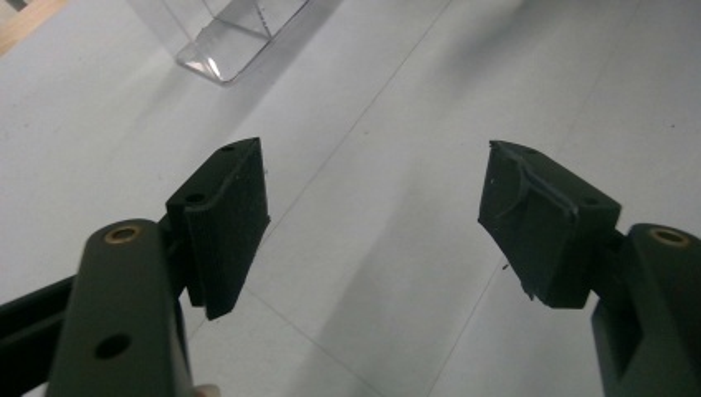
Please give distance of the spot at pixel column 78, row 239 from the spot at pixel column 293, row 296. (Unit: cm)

12.7

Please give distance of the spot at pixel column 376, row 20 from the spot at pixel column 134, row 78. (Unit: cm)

16.6

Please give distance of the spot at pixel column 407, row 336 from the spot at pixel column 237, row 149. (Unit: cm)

9.3

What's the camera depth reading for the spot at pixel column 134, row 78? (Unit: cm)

24.1

